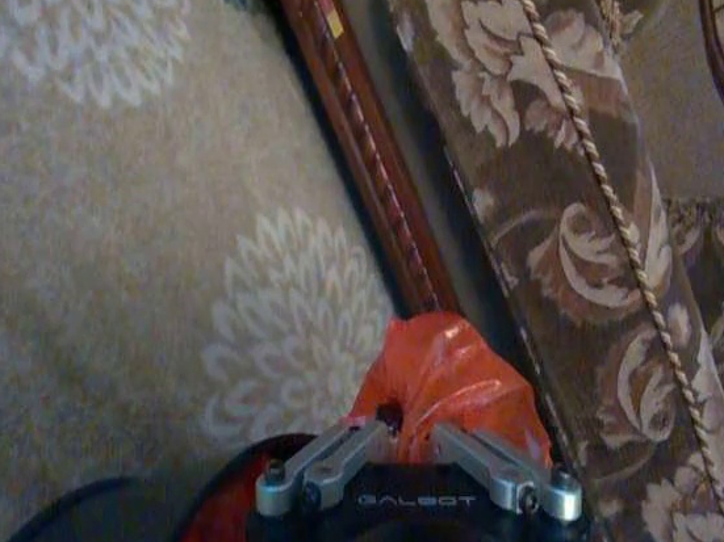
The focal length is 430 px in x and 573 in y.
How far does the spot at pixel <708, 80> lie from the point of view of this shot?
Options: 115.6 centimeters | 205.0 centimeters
115.6 centimeters
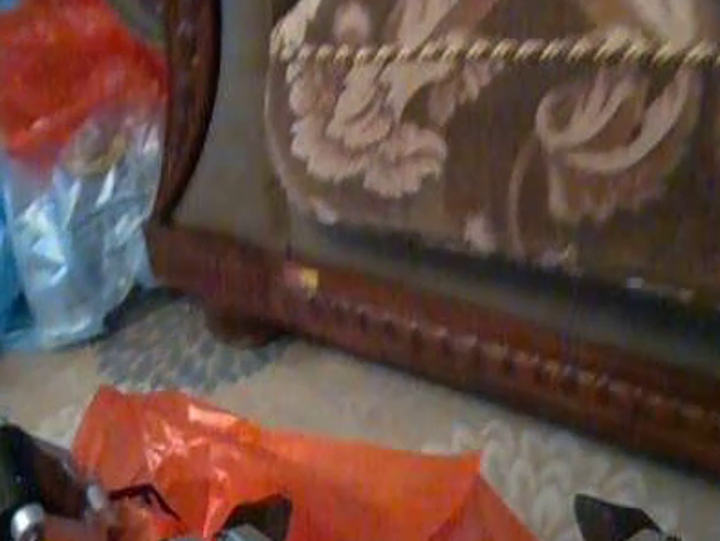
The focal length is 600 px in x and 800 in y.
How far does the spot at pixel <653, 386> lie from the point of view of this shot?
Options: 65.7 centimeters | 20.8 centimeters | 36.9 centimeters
65.7 centimeters
